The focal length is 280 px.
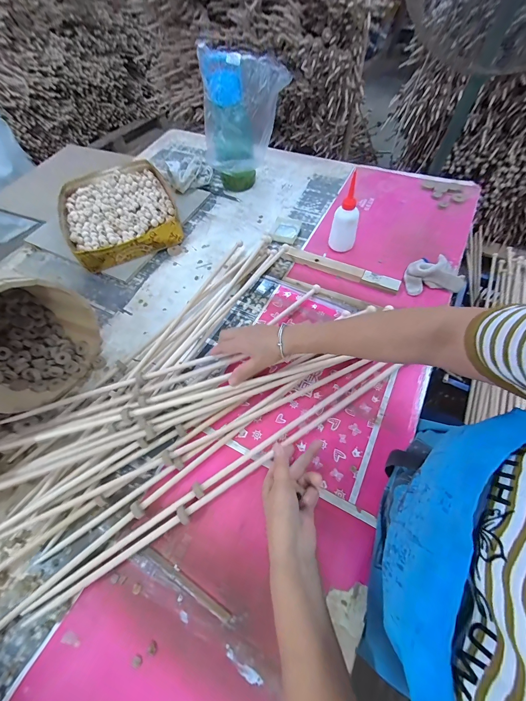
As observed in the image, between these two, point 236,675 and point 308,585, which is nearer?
point 308,585

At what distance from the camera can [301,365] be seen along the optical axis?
49.9 cm

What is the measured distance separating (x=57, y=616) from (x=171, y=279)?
2.036 feet

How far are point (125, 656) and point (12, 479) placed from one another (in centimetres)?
28.3

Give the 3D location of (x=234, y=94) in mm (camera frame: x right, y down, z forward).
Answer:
(-68, -612, 666)

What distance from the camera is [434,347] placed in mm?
354

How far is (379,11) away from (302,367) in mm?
1693

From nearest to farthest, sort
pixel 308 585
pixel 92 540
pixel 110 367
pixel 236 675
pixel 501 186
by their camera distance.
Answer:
1. pixel 308 585
2. pixel 236 675
3. pixel 92 540
4. pixel 110 367
5. pixel 501 186

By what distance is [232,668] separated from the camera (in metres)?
0.339

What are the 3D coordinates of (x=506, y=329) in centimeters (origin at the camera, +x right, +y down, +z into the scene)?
(23.9, -2.1, 27.3)

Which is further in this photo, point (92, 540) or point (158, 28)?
point (158, 28)

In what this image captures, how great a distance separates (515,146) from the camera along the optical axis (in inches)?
41.56

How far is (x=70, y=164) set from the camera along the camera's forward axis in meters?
1.369

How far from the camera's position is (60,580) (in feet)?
1.282

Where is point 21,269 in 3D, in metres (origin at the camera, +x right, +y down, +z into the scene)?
(-0.640, -0.214, 0.737)

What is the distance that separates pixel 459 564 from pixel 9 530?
556 mm

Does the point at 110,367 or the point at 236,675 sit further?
the point at 110,367

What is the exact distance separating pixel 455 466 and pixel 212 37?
1.619m

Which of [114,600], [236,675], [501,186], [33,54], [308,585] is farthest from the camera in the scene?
[33,54]

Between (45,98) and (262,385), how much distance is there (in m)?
2.383

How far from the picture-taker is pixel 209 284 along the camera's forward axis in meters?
0.671

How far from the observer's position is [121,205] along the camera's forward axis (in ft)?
2.580

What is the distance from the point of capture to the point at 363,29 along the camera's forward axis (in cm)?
104.0
